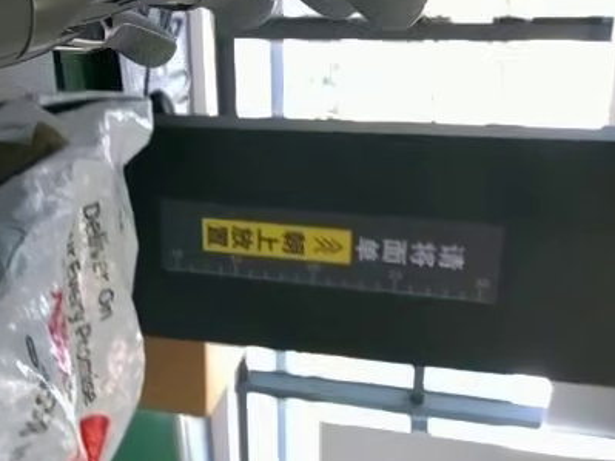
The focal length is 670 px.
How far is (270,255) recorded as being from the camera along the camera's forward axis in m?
0.375

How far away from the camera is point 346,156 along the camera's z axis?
34.8 cm

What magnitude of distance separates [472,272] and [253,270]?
11.9cm

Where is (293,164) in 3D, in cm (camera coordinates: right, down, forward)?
(-0.8, -3.6, 35.4)

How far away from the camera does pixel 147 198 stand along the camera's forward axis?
0.380 meters

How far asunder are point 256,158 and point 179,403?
0.268 m

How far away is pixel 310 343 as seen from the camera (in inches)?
15.36

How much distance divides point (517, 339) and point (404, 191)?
101 mm

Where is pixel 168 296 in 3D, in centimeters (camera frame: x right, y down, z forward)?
(-8.5, 4.0, 40.1)

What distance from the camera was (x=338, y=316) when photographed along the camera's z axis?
381 millimetres

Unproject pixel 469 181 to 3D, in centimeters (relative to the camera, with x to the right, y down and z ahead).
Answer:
(8.0, -2.5, 34.3)

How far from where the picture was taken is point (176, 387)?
1.757 feet

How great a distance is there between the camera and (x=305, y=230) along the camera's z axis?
0.366 metres

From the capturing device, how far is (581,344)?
1.199 ft

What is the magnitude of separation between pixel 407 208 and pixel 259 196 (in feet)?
0.260

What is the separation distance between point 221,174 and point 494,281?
0.509ft

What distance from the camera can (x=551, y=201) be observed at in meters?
0.340
